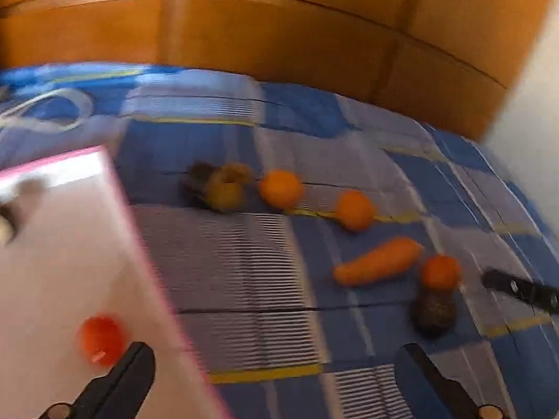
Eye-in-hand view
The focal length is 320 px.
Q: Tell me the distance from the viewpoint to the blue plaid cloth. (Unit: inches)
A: 8.2
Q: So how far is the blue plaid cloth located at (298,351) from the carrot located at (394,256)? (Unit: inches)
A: 4.8
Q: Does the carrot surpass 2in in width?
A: no
